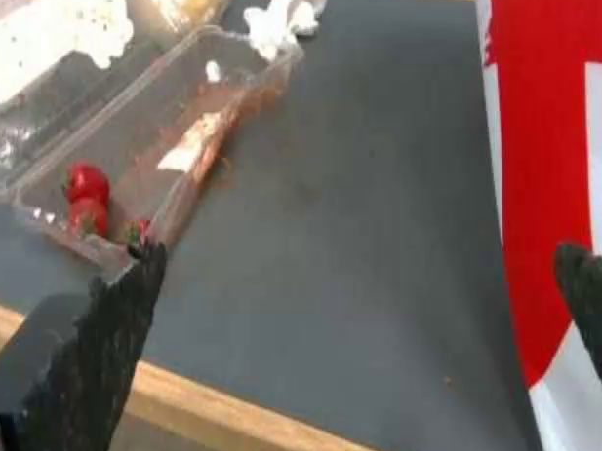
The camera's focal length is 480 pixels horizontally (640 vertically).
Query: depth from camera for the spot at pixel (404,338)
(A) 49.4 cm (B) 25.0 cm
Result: B
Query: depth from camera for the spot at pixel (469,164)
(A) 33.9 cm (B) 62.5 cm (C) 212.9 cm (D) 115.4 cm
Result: A
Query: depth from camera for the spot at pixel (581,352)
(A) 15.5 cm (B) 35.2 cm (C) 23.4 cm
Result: A
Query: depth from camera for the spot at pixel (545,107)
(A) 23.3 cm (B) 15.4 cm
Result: B
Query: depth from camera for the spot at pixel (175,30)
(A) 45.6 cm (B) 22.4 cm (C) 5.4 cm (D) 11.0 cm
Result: A
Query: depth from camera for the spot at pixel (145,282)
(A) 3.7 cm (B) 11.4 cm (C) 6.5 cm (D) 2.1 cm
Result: B
